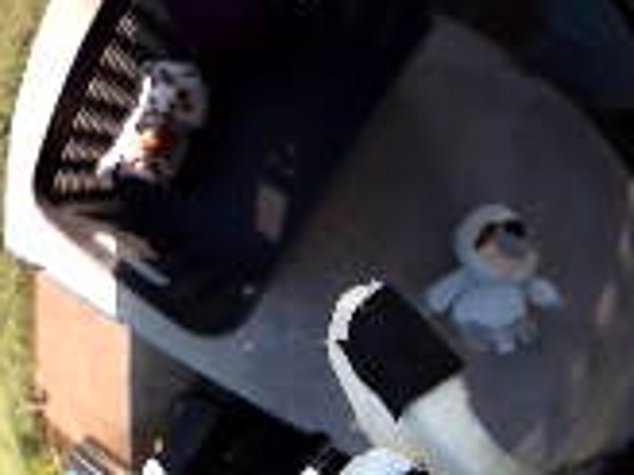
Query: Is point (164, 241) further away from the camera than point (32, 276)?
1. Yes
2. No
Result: 2.
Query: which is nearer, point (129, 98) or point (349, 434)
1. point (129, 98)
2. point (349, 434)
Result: 1.
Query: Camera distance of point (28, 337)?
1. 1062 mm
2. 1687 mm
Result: 1.
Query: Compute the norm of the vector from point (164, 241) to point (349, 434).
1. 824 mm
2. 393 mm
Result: 2.
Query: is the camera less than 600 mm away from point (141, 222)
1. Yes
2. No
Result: 1.
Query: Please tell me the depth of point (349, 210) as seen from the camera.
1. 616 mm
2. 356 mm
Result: 2.
